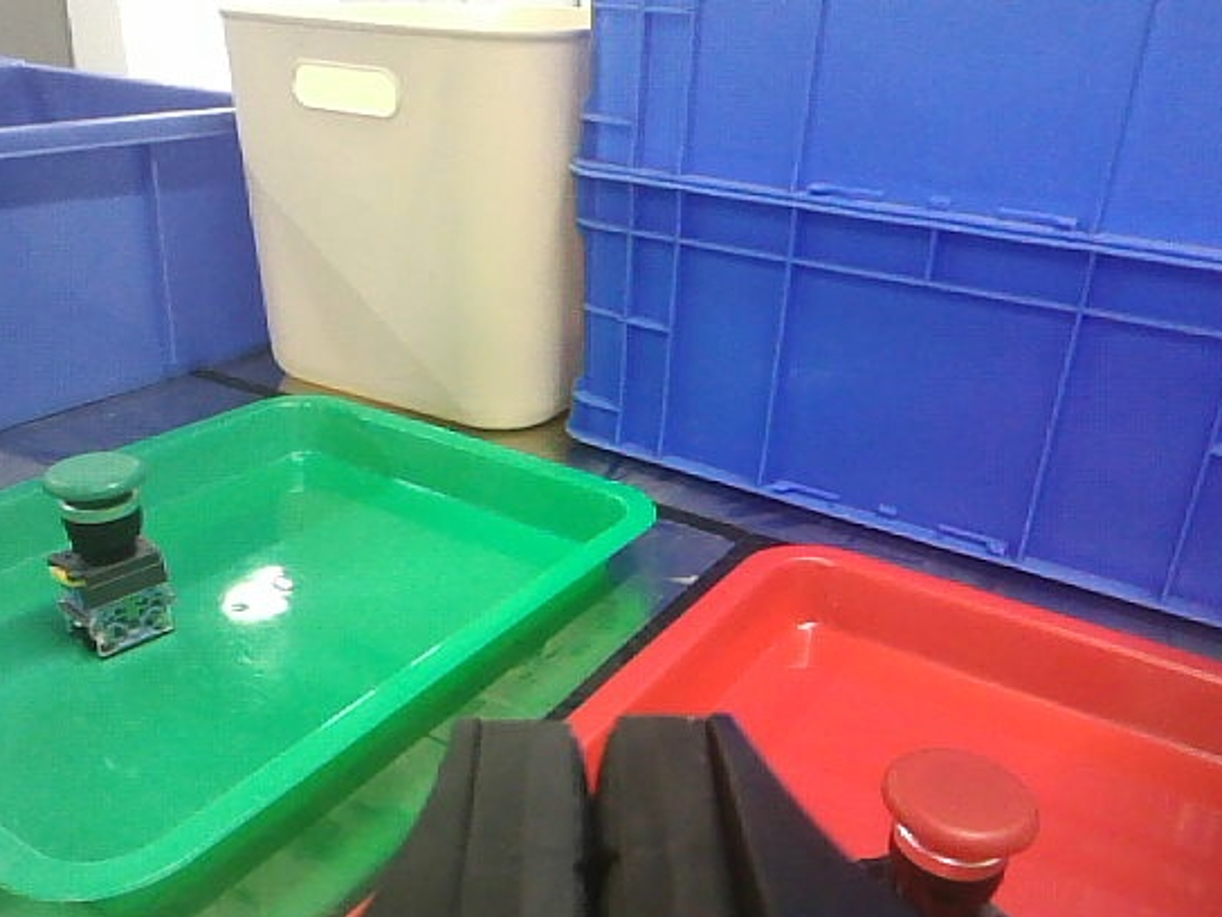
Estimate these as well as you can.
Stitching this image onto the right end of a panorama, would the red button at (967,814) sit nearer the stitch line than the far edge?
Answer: no
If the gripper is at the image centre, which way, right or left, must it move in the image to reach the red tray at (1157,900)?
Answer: right
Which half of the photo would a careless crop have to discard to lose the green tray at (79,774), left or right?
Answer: left
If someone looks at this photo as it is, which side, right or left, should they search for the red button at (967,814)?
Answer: right
